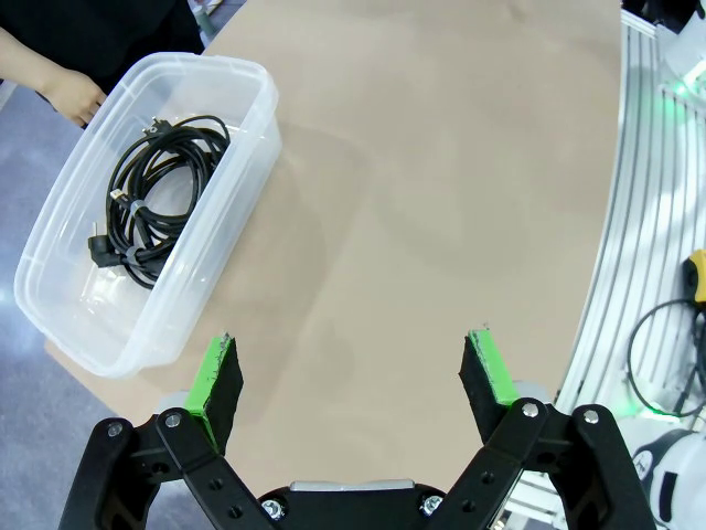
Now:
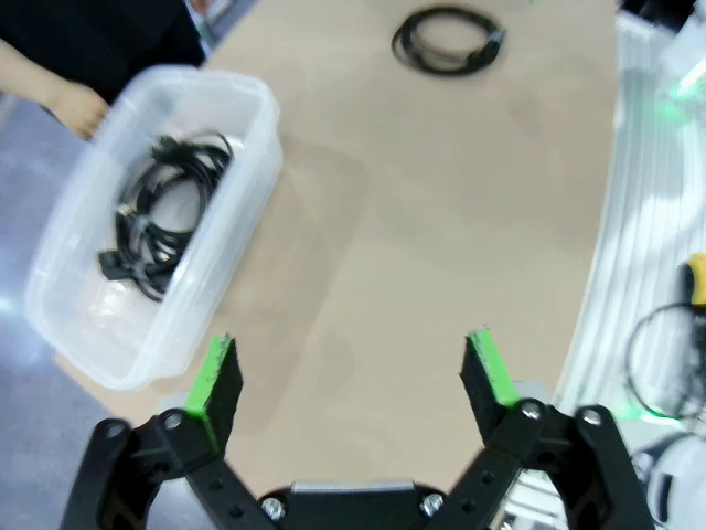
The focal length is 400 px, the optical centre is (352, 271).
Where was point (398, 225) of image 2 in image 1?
[398, 214]
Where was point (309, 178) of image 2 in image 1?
[307, 164]
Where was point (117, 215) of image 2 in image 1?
[109, 200]
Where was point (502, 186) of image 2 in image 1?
[505, 175]
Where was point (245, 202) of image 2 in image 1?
[241, 186]
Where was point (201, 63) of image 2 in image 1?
[200, 51]
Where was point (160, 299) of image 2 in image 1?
[151, 285]
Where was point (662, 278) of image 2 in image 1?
[665, 276]
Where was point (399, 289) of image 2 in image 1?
[398, 279]
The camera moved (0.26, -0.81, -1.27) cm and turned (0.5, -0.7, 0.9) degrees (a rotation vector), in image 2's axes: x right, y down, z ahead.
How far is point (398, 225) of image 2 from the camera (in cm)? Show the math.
Same point in image 1: (398, 214)
Lens distortion: small
Without the rotation = (398, 214) rotated by (-0.5, 0.7, -0.9) degrees = (402, 217)
Shift in y = 217 − 225 = -8 px, too small to triangulate
Estimated depth ≈ 43.3 cm
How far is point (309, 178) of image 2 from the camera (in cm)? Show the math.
Same point in image 1: (307, 164)
Lens distortion: small
Without the rotation = (307, 164) rotated by (-0.5, 0.7, -0.9) degrees = (310, 169)
Shift in y = 169 − 178 = -9 px, too small to triangulate
Estimated depth ≈ 46.2 cm
